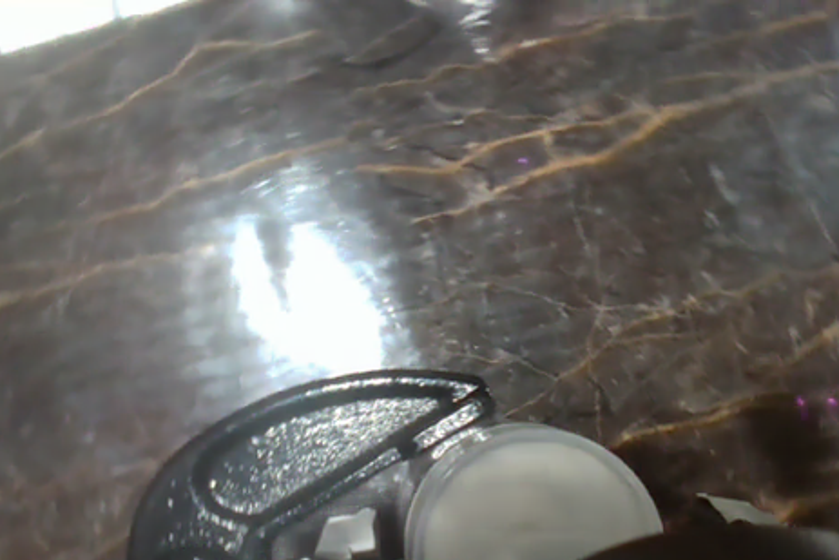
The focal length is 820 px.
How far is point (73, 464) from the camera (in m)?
0.291
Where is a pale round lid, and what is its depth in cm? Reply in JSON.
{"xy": [531, 501], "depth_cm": 21.8}
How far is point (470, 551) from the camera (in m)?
0.216
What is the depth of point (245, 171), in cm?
29.9
